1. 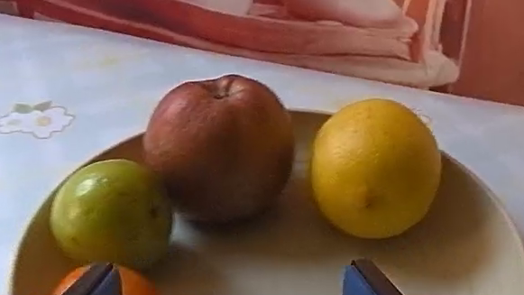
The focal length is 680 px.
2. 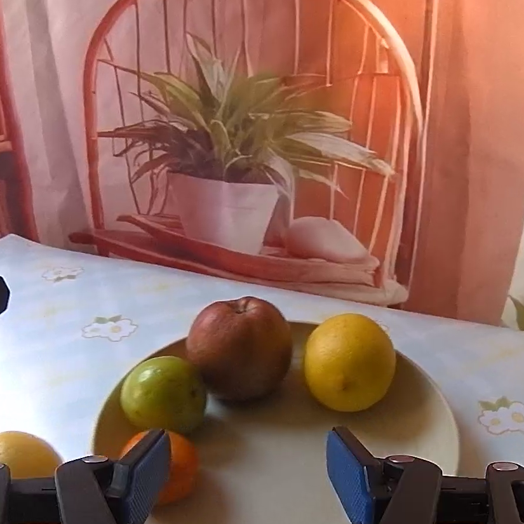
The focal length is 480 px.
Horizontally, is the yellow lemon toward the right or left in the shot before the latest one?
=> right
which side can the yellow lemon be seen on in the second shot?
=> right
